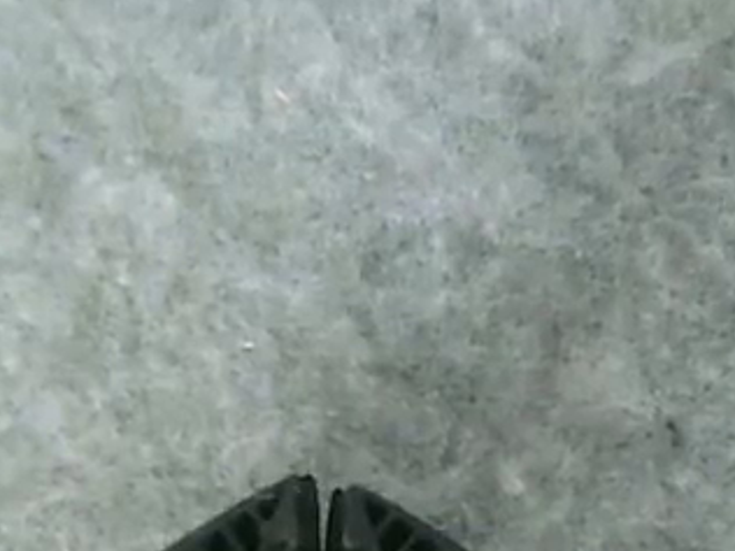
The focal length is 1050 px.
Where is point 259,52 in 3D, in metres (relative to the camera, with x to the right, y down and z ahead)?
(-0.014, -0.029, 0.139)

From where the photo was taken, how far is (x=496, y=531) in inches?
5.55

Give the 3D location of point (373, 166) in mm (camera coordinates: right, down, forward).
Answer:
(1, -14, 140)

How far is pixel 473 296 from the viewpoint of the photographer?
0.141 m

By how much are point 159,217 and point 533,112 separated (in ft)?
0.170

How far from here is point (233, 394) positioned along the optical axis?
13.8 centimetres

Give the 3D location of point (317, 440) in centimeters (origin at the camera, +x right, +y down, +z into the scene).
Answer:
(-0.7, 2.2, 13.9)

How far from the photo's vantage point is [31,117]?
5.34 inches

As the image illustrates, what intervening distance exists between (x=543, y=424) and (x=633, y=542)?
2.1 centimetres

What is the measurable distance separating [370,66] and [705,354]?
0.200 feet

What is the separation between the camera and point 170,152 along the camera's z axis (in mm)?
137

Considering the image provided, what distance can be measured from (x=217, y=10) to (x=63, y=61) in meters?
0.020

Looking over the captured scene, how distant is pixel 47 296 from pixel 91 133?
21 mm

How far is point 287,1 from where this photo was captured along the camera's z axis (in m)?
0.139

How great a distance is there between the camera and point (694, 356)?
0.476 ft

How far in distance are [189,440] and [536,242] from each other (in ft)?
0.175

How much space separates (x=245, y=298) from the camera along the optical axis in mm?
138

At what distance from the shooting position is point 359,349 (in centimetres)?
14.0
